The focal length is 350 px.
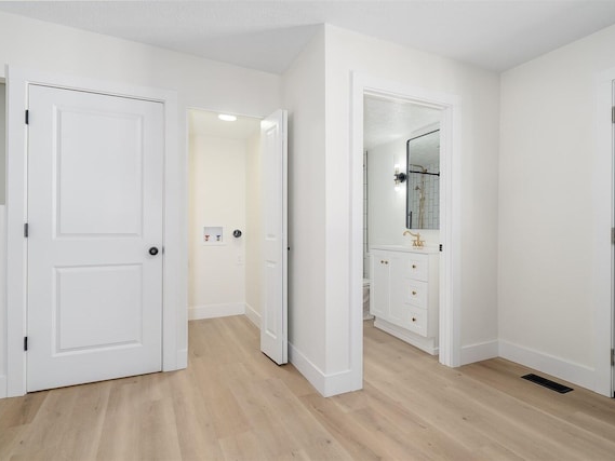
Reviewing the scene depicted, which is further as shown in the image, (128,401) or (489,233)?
(489,233)

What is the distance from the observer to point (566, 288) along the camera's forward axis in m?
2.56

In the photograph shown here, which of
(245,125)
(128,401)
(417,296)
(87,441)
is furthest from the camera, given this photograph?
(245,125)

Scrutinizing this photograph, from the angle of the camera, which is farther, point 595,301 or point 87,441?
point 595,301

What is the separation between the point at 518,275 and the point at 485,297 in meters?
0.32

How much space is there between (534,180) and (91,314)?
11.6 ft

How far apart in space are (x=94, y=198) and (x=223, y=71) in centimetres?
143

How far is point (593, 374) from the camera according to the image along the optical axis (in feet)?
7.75

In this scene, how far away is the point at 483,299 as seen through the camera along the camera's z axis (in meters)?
2.99

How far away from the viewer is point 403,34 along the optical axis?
2447 mm

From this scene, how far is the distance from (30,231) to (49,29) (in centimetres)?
137

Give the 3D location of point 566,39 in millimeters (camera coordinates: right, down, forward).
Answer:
(1880, -1385, 2471)

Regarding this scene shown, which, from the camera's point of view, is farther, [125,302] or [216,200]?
[216,200]

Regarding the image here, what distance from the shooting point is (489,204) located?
3009 millimetres

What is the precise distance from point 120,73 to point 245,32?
98 centimetres

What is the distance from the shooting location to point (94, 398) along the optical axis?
2.28m

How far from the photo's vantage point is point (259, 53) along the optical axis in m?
2.75

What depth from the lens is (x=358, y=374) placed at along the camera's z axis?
95.0 inches

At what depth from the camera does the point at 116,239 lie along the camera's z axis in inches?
102

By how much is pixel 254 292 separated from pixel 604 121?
11.7 ft

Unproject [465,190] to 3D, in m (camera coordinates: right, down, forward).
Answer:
(1.33, -0.34, 2.89)

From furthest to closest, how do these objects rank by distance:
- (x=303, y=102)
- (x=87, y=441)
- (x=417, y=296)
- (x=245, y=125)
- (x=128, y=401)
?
(x=245, y=125), (x=417, y=296), (x=303, y=102), (x=128, y=401), (x=87, y=441)

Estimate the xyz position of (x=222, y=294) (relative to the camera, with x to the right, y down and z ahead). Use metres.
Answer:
(-1.09, 0.81, 4.46)
